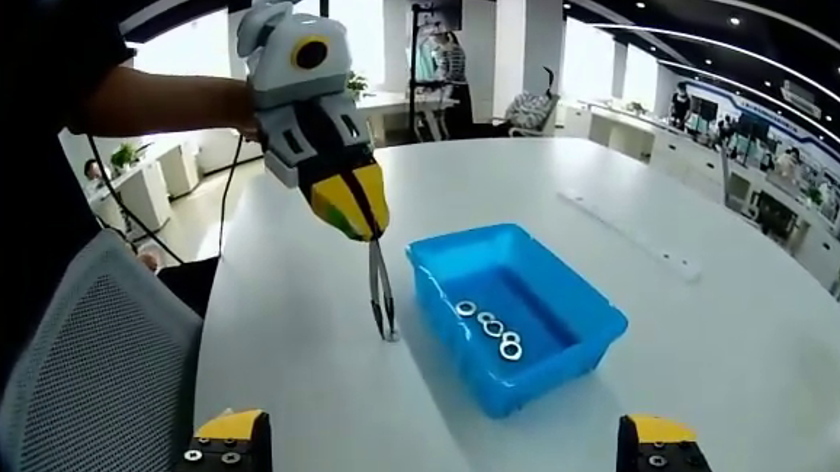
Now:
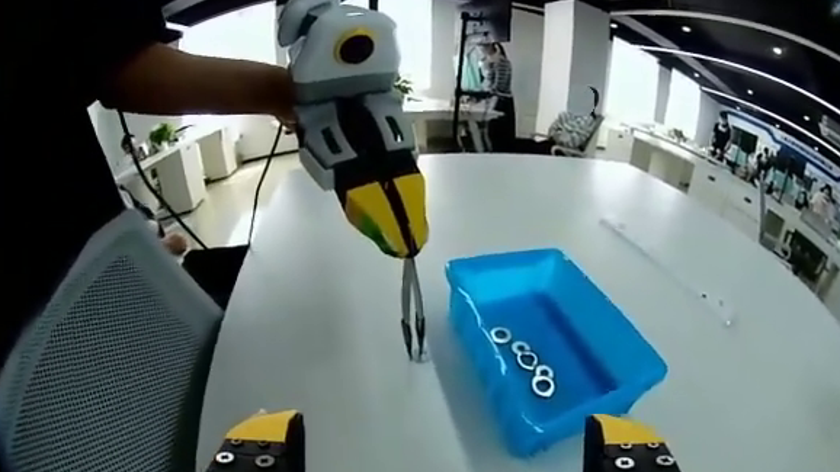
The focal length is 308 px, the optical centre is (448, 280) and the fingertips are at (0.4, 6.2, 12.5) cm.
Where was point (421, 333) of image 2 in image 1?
[390, 313]
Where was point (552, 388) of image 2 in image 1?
[520, 351]
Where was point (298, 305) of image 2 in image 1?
[272, 305]
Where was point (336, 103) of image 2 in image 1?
[294, 107]
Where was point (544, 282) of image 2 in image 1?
[503, 255]
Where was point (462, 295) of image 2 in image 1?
[425, 273]
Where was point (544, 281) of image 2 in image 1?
[503, 254]
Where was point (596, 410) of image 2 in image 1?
[563, 365]
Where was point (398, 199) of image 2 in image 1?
[360, 188]
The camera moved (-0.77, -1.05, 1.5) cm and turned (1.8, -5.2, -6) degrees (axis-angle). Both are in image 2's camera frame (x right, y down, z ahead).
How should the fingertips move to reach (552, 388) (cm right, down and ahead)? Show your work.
Same point in image 1: (520, 351)
Lens distortion: too large to triangulate
Estimated depth ≈ 21.7 cm
Right of the camera ≈ 8.1 cm
Down from the camera ≈ 8.3 cm
Offset = (right, down, depth) - fingertips = (8.1, 8.3, 21.7) - (0.4, 6.2, 12.5) = (7.7, 2.1, 9.2) cm
Between the fingers? no
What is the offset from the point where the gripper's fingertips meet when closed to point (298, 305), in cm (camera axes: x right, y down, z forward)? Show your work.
Same point in image 1: (272, 305)
Lens distortion: too large to triangulate
Estimated depth ≈ 28.7 cm
Right of the camera ≈ -15.2 cm
Down from the camera ≈ 2.5 cm
Offset = (right, down, depth) - fingertips = (-15.2, 2.5, 28.7) - (0.4, 6.2, 12.5) = (-15.6, -3.7, 16.2) cm
Between the fingers? no
